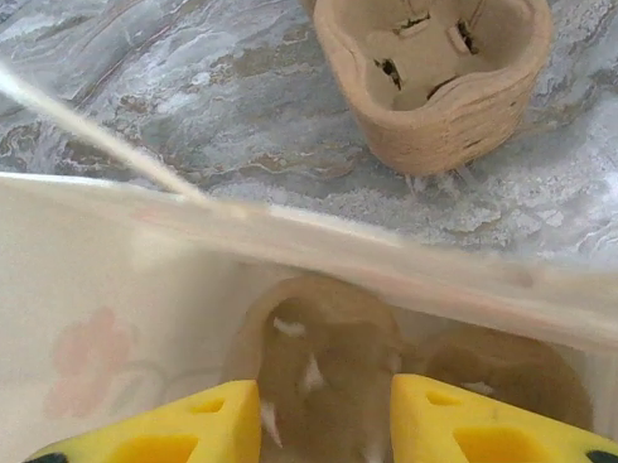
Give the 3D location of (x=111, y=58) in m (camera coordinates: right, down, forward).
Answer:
(-0.187, -0.164, 0.463)

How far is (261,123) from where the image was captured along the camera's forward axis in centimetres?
40.5

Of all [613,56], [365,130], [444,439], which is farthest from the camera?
[613,56]

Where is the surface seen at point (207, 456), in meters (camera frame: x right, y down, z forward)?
(-0.013, 0.029, 0.065)

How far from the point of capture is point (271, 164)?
0.396m

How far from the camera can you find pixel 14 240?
0.129 metres

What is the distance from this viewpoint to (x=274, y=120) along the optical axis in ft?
1.321

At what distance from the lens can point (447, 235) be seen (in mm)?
348

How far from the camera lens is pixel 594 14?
13.67 inches

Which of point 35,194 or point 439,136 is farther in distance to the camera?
point 439,136

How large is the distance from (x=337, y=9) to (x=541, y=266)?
0.212 m

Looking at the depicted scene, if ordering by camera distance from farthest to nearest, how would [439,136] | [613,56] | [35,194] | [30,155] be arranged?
[30,155]
[613,56]
[439,136]
[35,194]

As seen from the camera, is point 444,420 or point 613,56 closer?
point 444,420

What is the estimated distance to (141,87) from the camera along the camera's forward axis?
0.446 meters

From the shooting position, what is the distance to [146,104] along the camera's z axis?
1.448ft

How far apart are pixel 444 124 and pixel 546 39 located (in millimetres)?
60

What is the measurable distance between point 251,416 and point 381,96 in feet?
0.688

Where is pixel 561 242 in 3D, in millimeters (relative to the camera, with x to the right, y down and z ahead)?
(170, 8, 326)

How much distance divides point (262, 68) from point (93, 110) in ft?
0.550

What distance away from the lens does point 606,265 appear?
31.6 centimetres

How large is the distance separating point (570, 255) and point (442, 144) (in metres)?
0.133

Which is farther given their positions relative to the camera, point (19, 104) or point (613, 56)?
point (19, 104)
